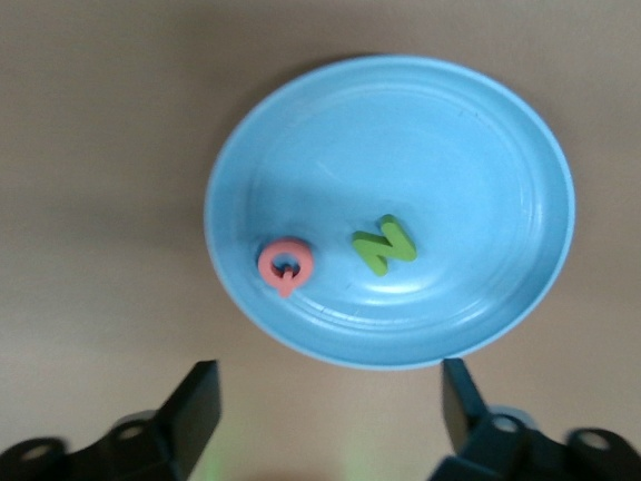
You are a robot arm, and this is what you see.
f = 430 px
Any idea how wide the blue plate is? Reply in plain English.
Measured across, the blue plate comes to 192 millimetres.
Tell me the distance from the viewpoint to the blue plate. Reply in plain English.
The blue plate has a depth from the camera of 226 millimetres.
